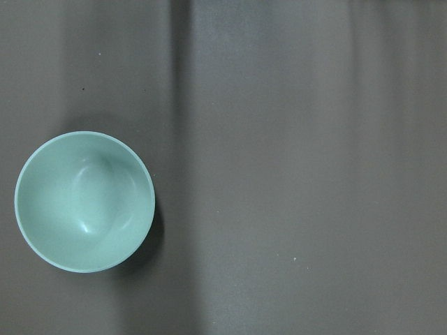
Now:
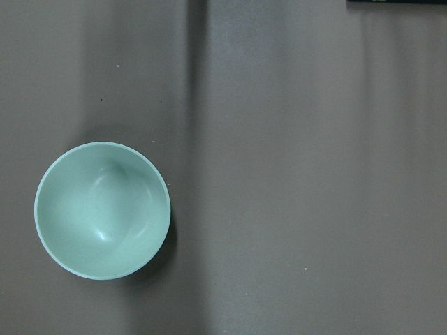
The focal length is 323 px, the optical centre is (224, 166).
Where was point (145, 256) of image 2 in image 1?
[130, 248]
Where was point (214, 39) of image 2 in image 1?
[198, 25]
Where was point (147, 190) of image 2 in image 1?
[132, 180]
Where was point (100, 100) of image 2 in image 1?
[82, 89]
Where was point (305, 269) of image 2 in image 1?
[295, 258]
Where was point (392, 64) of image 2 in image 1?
[381, 49]
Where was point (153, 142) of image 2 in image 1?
[137, 131]
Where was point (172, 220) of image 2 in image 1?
[158, 211]
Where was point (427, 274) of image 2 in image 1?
[417, 262]
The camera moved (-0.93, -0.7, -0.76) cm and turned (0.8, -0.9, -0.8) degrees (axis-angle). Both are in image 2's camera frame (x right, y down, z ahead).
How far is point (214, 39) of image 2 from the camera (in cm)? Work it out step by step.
Match in image 1: (198, 25)
Lens distortion: small
Without the rotation = (198, 25) rotated by (-0.8, 0.9, 0.8) degrees = (205, 30)
Disparity in x = 205 - 214 = -9 px, too small to triangulate
Depth ≈ 37.2 cm
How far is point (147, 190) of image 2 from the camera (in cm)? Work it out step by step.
Match in image 1: (132, 180)
Lens distortion: small
Without the rotation = (132, 180) rotated by (-0.8, 0.9, 0.8) degrees = (137, 183)
Disparity in x = 137 - 147 = -10 px
Pixels from centre = 137 - 224 = -87 px
Depth = (focal length × move right - pixels from centre × move ahead) / disparity = (323 × (-0.93) - (-87) × (-0.76)) / (-10) = (-300.39 - 66.12) / (-10) = -366.51 / (-10) = 36.7 cm
